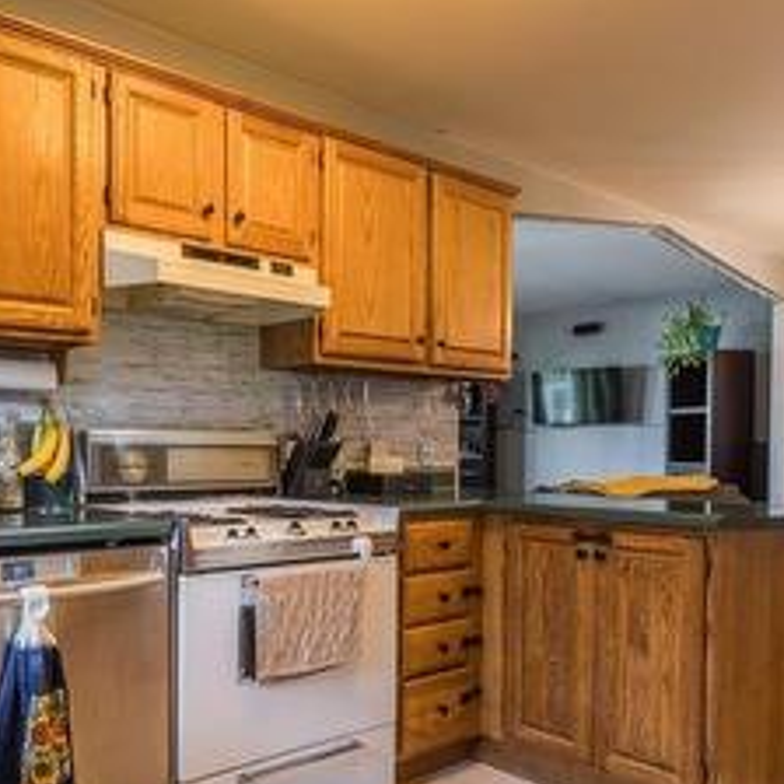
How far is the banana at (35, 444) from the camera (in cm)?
231.0
